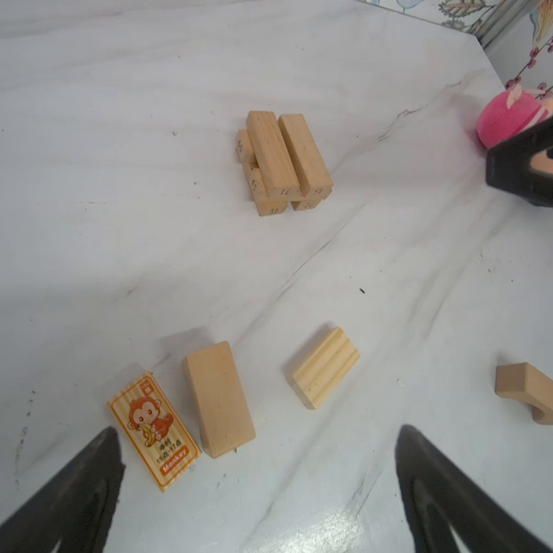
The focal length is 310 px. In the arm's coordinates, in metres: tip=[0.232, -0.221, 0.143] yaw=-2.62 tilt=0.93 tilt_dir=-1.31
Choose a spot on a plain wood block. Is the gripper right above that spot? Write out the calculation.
Plain wood block: at (226, 419)
Spot straight below the gripper: (196, 432)
Offset right in the image ≈ 0.017 m
Offset up in the image ≈ 0.007 m
Image right, in the arm's axes = (cos(yaw), sin(yaw)) = (cos(-2.62), sin(-2.62)) = (-0.867, -0.498)
Image up, in the arm's axes = (-sin(yaw), cos(yaw)) = (0.498, -0.867)
Move = offset right × image right + offset up × image up = 0.017 × (-0.867, -0.498) + 0.007 × (0.498, -0.867) = (-0.011, -0.015) m
Goal = tip + move = (0.232, -0.221) + (-0.011, -0.015) = (0.221, -0.236) m
Distance to move = √((-0.011)² + (-0.015)²) = 0.019 m
Lined up (within 0.02 m)? 0.019 < 0.02, so yes
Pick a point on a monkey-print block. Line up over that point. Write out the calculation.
Monkey-print block: at (146, 415)
Spot straight below the gripper: (196, 432)
Offset right in the image ≈ -0.030 m
Offset up in the image ≈ 0.009 m
Image right, in the arm's axes = (cos(yaw), sin(yaw)) = (cos(-2.62), sin(-2.62)) = (-0.867, -0.498)
Image up, in the arm's axes = (-sin(yaw), cos(yaw)) = (0.498, -0.867)
Move = offset right × image right + offset up × image up = -0.030 × (-0.867, -0.498) + 0.009 × (0.498, -0.867) = (0.030, 0.007) m
Goal = tip + move = (0.232, -0.221) + (0.030, 0.007) = (0.262, -0.214) m
Distance to move = √(0.030² + 0.007²) = 0.031 m
Lined up before moving (within 0.02 m)? 0.031 ≥ 0.02, so no
